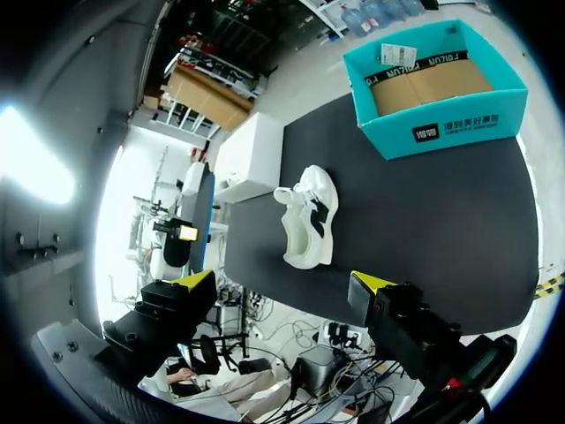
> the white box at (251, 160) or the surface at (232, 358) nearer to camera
The white box at (251, 160) is closer to the camera.
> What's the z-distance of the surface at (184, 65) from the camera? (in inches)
I'd estimate 86.2 in.
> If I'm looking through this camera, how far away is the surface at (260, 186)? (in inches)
About 26.9 in from the camera.
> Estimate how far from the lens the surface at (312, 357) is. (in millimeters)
It's 884 mm away.
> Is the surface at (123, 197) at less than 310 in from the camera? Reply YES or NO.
YES.
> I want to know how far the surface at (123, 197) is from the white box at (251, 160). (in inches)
Around 188.0 in.
